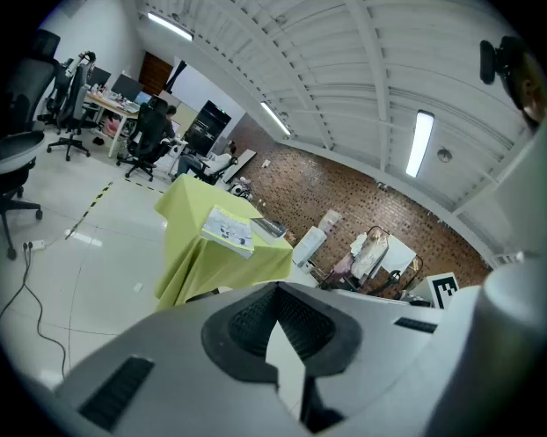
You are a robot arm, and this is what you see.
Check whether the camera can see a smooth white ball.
No
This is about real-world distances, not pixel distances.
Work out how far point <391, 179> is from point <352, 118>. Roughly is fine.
1.5 metres
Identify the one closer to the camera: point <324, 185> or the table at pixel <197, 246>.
The table at pixel <197, 246>
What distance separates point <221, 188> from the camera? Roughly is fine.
4.1 metres
